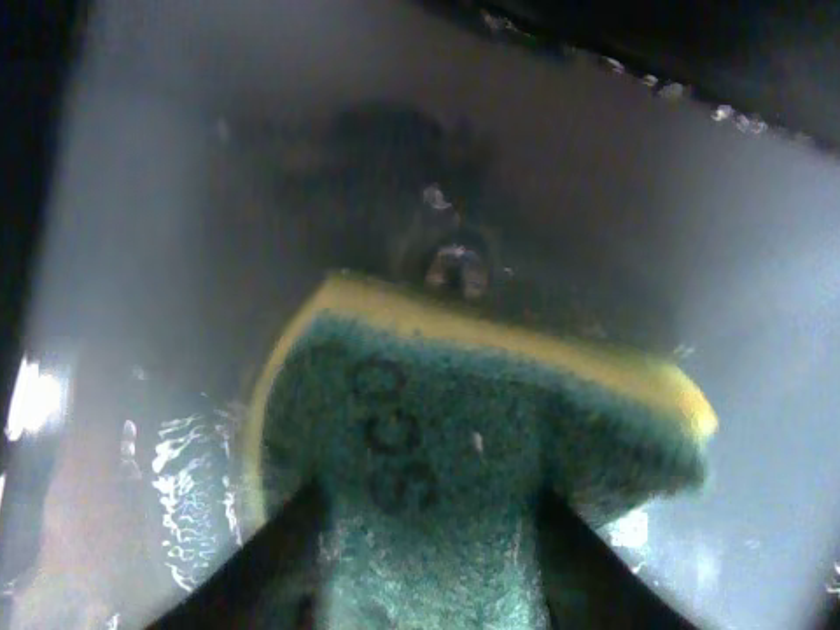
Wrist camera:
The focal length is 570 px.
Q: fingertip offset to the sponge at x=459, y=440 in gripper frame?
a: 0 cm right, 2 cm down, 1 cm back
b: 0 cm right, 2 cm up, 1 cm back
b

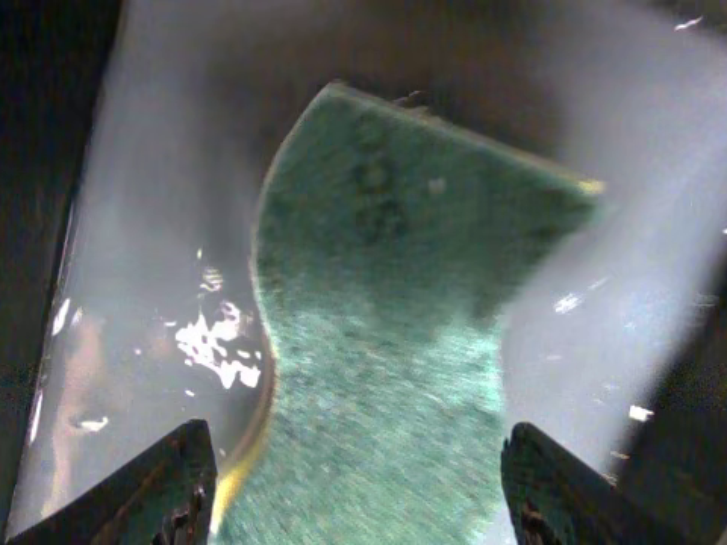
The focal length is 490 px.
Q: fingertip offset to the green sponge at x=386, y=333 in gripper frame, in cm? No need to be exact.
1 cm right, 1 cm up, 3 cm forward

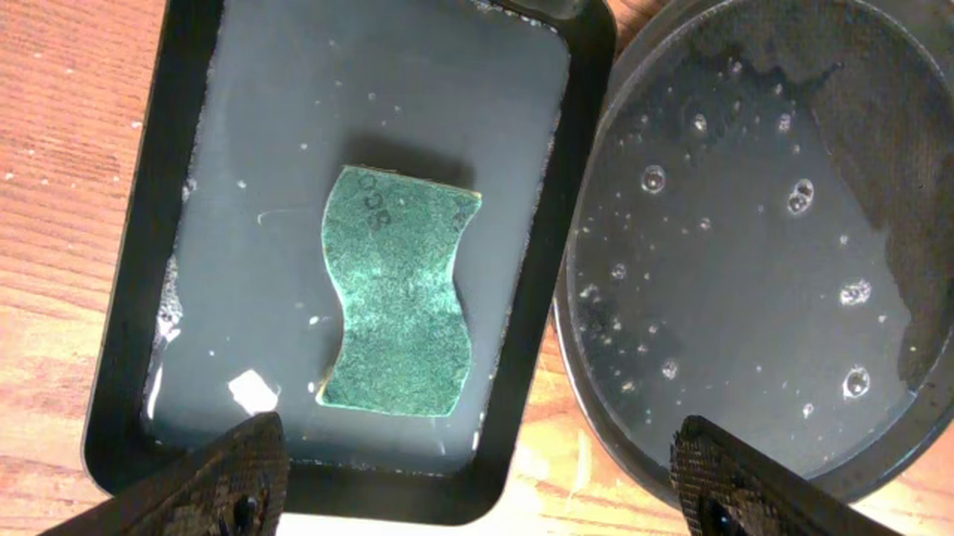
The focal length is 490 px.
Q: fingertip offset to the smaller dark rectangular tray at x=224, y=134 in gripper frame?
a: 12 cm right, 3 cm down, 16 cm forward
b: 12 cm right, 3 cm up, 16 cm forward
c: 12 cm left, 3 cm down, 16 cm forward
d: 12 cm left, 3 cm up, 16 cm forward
d

